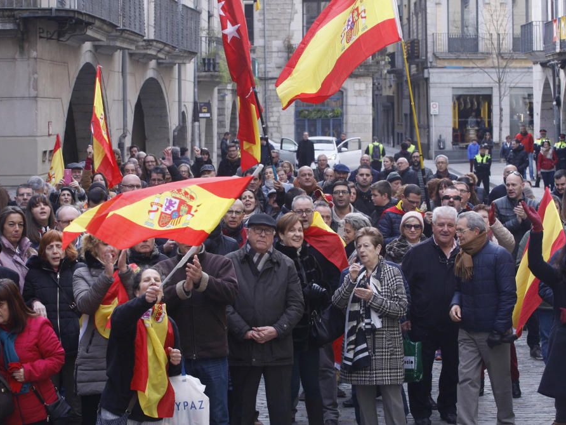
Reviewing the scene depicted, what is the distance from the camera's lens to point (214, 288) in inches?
255

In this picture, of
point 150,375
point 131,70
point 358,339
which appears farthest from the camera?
point 131,70

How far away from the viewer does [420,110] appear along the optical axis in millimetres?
53861

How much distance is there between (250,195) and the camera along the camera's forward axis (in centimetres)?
1033

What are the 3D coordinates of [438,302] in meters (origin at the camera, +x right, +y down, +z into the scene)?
(1.21, 0.70, 7.79)

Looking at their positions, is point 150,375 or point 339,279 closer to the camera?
point 150,375

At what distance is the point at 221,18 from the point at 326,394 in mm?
4211

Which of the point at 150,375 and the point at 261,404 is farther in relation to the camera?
the point at 261,404

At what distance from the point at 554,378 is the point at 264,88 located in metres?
41.6

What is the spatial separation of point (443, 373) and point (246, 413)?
1.93m

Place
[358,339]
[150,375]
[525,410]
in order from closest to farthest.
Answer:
[150,375] → [358,339] → [525,410]

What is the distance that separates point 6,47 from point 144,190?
386 inches

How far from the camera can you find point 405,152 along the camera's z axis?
2272 cm

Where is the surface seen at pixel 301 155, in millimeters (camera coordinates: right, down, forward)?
(433, -1369, 24059)

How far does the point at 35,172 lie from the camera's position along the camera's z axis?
15.4 metres

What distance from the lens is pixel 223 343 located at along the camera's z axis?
6.74m

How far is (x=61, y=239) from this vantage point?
7.06 meters

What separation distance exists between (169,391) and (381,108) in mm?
64897

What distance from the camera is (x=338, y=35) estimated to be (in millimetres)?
9948

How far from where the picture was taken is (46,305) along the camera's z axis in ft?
23.2

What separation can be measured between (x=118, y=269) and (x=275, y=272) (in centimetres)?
114

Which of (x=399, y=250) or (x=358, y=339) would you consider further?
(x=399, y=250)

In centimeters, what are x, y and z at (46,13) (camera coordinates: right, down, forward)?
(-344, -289, 1459)
